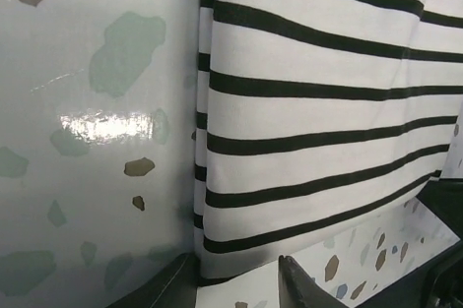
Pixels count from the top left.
Measured left/right from the fingertips, the striped cloth at x=334, y=62 sits 39mm right.
Moving straight along its axis, the tool tip reaches the level of the striped cloth at x=334, y=62 after 57mm.
